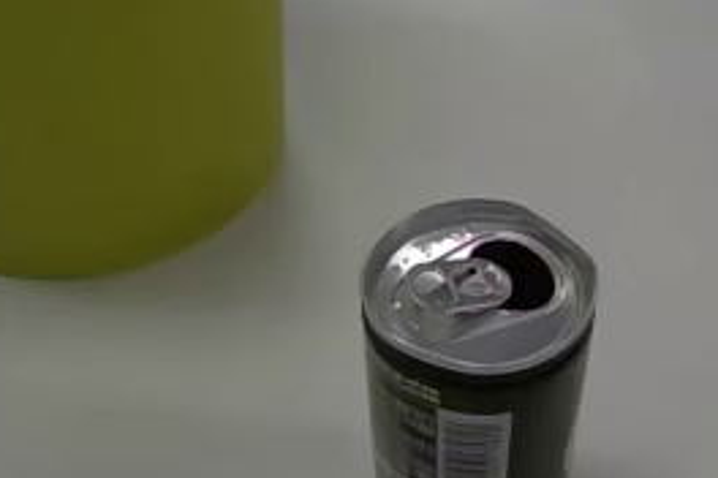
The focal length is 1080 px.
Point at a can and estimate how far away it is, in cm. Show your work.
Location: (474, 406)
Opposite edges: (371, 407), (583, 390)
Apparent span = sqrt((583 - 371)^2 + (407 - 390)^2) = 213 px
True span: about 4.8 cm
Distance from the camera = focal length * true span / apparent span = 1080 * 4.8 / 213 = 24.3 cm
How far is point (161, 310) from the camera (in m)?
0.370
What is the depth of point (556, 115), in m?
0.435
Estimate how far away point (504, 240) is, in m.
0.243
